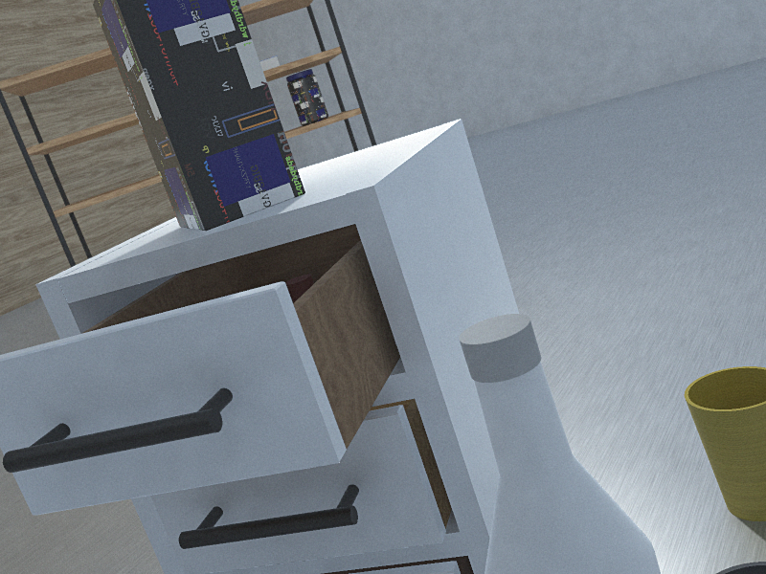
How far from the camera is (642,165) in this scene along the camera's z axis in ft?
6.943

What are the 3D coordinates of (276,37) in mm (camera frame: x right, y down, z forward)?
(-633, -1478, 4768)

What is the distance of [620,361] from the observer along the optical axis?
0.997m

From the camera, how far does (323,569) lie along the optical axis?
21.51 inches

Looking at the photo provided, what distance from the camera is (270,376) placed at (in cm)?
38.3

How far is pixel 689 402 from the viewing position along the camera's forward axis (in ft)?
2.063

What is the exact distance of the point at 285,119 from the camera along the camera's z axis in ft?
16.243

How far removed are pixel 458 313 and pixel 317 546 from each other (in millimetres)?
182

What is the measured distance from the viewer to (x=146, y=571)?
0.872m

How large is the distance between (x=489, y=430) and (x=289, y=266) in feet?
1.329

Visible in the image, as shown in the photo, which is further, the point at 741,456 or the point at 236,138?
the point at 741,456

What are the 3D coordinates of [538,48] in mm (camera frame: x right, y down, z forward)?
(776, -1192, 4015)

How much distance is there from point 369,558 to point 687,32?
3665mm

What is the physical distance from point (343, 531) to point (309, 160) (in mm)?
4576

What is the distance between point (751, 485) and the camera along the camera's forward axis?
0.618 m

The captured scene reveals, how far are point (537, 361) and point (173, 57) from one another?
307 millimetres

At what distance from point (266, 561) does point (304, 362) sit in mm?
225

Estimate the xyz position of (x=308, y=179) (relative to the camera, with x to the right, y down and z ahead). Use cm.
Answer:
(-5.9, -8.6, 64.1)

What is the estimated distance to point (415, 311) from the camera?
0.469 metres

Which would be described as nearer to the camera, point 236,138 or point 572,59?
point 236,138

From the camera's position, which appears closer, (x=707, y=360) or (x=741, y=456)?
(x=741, y=456)

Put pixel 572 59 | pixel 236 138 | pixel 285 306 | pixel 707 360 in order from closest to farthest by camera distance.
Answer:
pixel 285 306, pixel 236 138, pixel 707 360, pixel 572 59

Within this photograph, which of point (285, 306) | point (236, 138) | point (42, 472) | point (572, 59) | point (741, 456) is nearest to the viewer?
point (285, 306)
